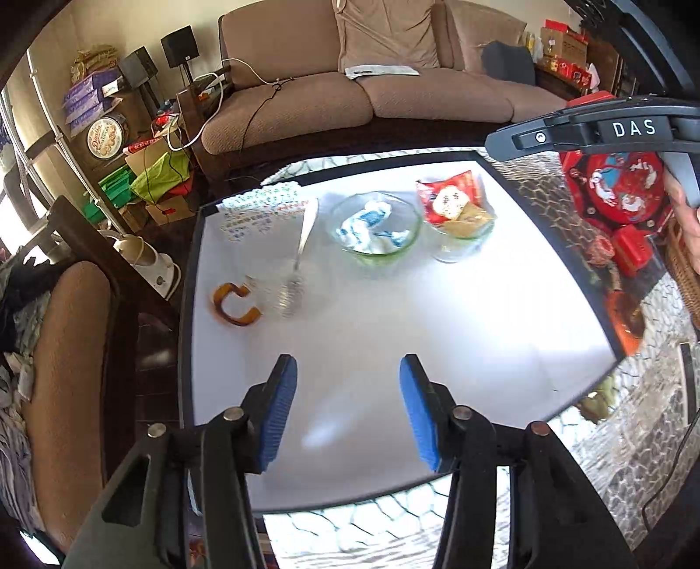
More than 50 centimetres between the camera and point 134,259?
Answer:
Yep
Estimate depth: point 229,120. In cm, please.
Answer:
~72.8 centimetres
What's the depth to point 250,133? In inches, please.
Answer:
~30.0 inches
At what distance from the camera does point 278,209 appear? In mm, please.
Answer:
~293 millimetres
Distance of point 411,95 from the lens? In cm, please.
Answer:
~76.6 centimetres
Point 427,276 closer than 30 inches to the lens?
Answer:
Yep
